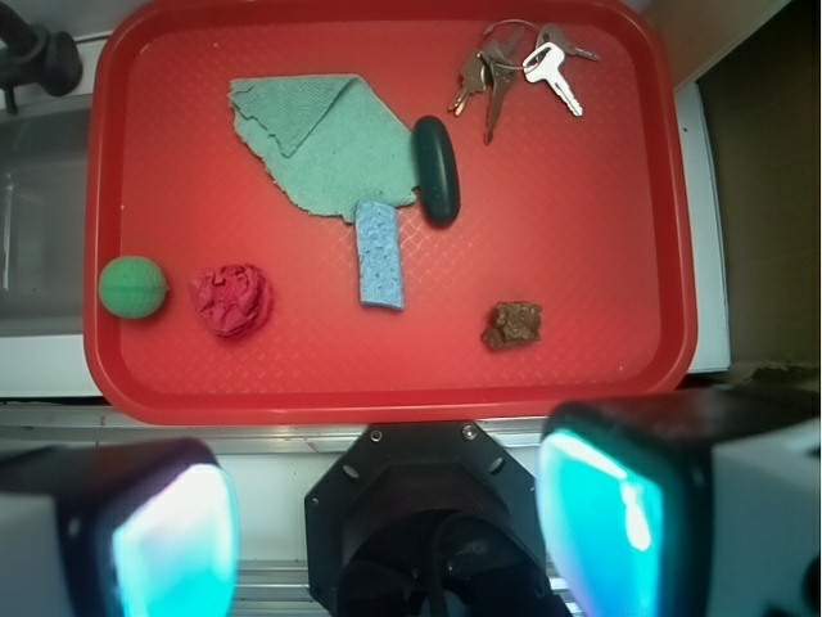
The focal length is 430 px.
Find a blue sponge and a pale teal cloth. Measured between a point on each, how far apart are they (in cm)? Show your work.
Blue sponge: pixel (379, 253), depth ~ 29.8 cm
Pale teal cloth: pixel (328, 148), depth ~ 32.3 cm
Gap across the image ~ 9.4 cm
Depth gap = 32.3 - 29.8 = 2.5 cm
Straight-line distance = sqrt(gap across the image**2 + depth gap**2) = sqrt(9.4**2 + 2.5**2) = 9.7 cm
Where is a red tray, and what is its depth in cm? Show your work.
Pixel: (384, 386)
Edge pixels: (87, 212), (686, 212)
Apparent size = 686 - 87 = 599 px
Real size ~ 44.2 cm
Depth = focal length * real size / apparent size = 430 * 44.2 / 599 = 31.7 cm
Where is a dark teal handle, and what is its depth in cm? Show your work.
Pixel: (437, 169)
Edge pixels: (416, 173), (456, 168)
Apparent size = sqrt((456 - 416)**2 + (173 - 168)**2) = 40 px
Real size ~ 3.0 cm
Depth = focal length * real size / apparent size = 430 * 3.0 / 40 = 32.2 cm
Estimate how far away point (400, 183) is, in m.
0.319
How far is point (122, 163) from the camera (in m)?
0.313
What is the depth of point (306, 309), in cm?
31.3
